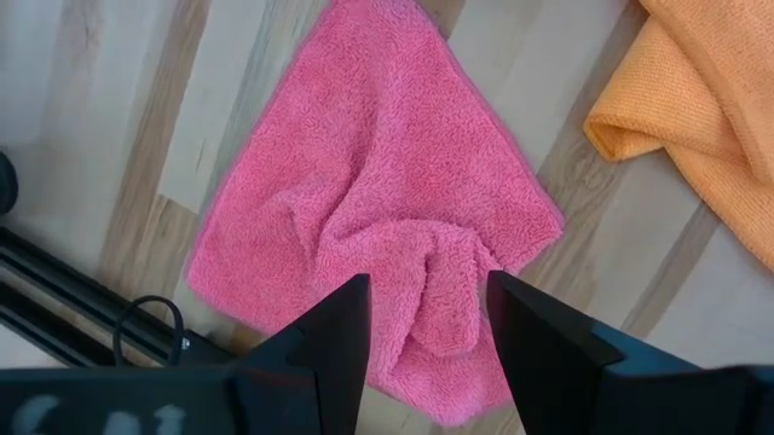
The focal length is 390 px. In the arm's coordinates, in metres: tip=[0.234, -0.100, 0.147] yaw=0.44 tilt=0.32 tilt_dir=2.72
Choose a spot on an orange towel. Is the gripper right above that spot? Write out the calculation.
Orange towel: pixel (686, 98)
Where the gripper would land: (455, 228)
Gap right in the image: about 0.120 m
Gap up in the image: about 0.073 m
Image right, in the arm's axes = (cos(yaw), sin(yaw)) = (cos(0.44), sin(0.44)) = (0.905, 0.426)
Image up, in the arm's axes = (-sin(yaw), cos(yaw)) = (-0.426, 0.905)
Move = gap right * image right + gap up * image up = 0.120 * (0.905, 0.426) + 0.073 * (-0.426, 0.905) = (0.078, 0.117) m
New position = tip + move = (0.234, -0.100) + (0.078, 0.117) = (0.312, 0.017) m
Distance to move = sqrt(0.078^2 + 0.117^2) = 0.141 m
Lined up (within 0.02 m)? 0.141 >= 0.02, so no
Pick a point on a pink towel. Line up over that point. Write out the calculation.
Pink towel: pixel (380, 186)
Where the gripper would land: (455, 228)
Gap right in the image: about -0.051 m
Gap up in the image: about 0.026 m
Image right, in the arm's axes = (cos(yaw), sin(yaw)) = (cos(0.44), sin(0.44)) = (0.905, 0.426)
Image up, in the arm's axes = (-sin(yaw), cos(yaw)) = (-0.426, 0.905)
Move = gap right * image right + gap up * image up = -0.051 * (0.905, 0.426) + 0.026 * (-0.426, 0.905) = (-0.057, 0.002) m
New position = tip + move = (0.234, -0.100) + (-0.057, 0.002) = (0.177, -0.098) m
Distance to move = sqrt((-0.057)^2 + 0.002^2) = 0.057 m
Lined up before moving (within 0.02 m)? 0.057 >= 0.02, so no
